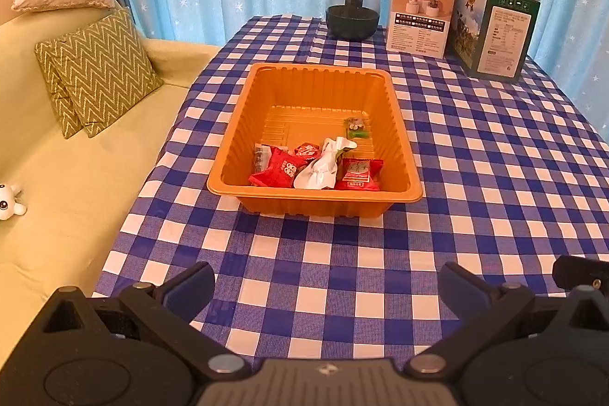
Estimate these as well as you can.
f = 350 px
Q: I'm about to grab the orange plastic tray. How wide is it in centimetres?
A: Probably around 21.5 cm.
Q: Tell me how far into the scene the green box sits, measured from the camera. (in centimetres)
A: Estimated at 56.7 cm.
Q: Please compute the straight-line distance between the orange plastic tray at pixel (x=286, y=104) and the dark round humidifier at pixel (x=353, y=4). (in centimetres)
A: Somewhere around 35.6 cm.
